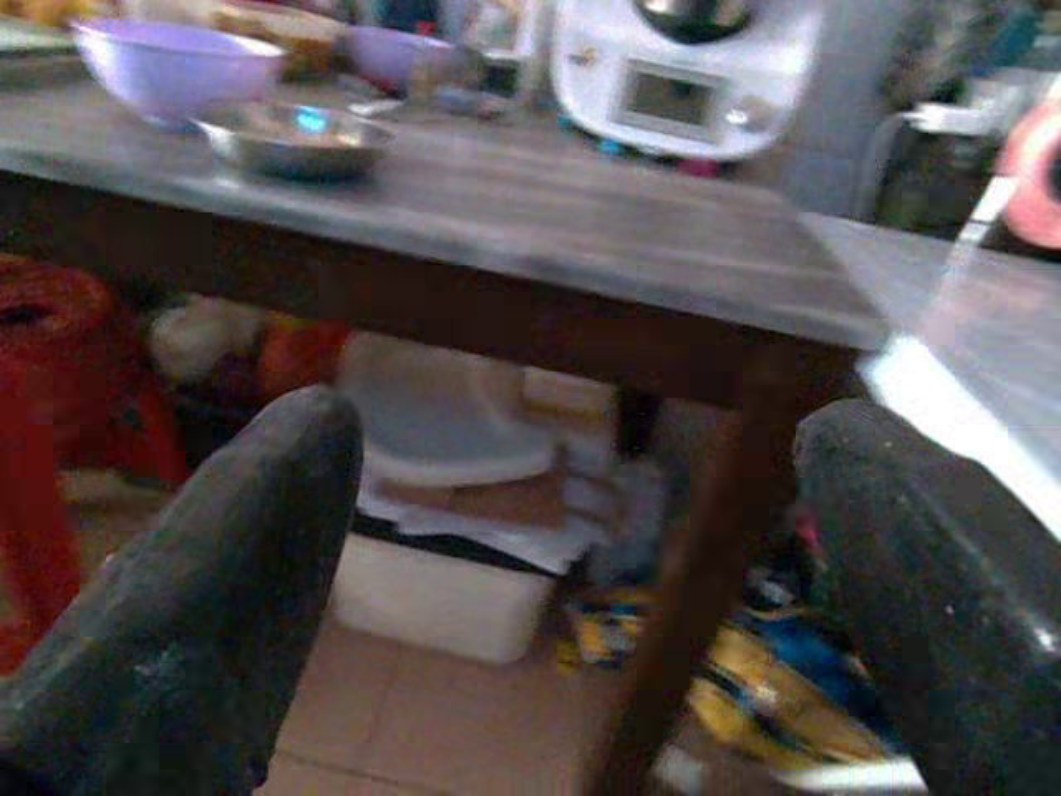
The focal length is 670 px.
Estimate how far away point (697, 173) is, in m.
0.75
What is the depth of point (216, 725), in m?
0.06
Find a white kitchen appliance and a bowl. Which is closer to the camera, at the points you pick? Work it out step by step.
White kitchen appliance: pixel (720, 100), depth ≈ 73.1 cm
Bowl: pixel (168, 70), depth ≈ 47.1 cm
Depths: 47.1 < 73.1
Closer to the camera: bowl
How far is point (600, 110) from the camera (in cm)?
74.8
